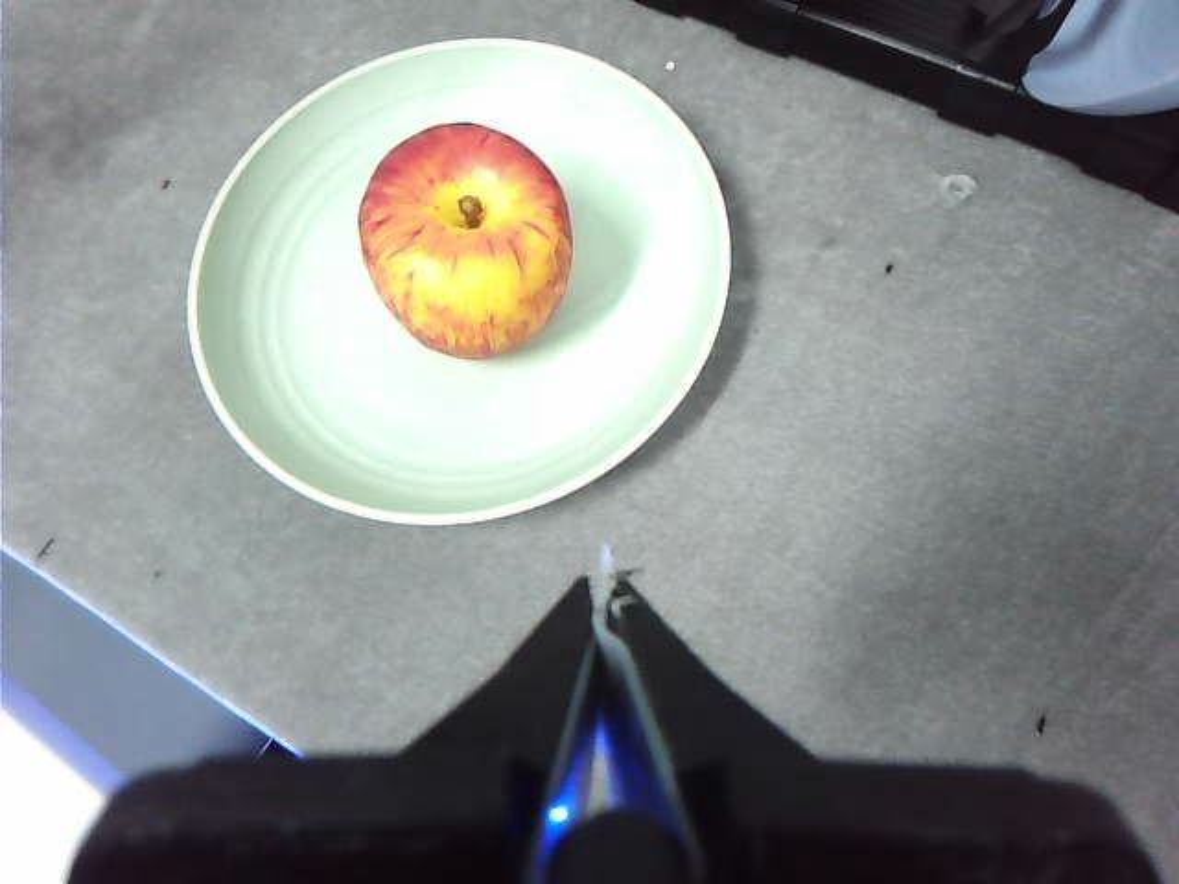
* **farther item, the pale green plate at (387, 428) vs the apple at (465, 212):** the pale green plate
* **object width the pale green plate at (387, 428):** 194 millimetres
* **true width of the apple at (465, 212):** 66 millimetres
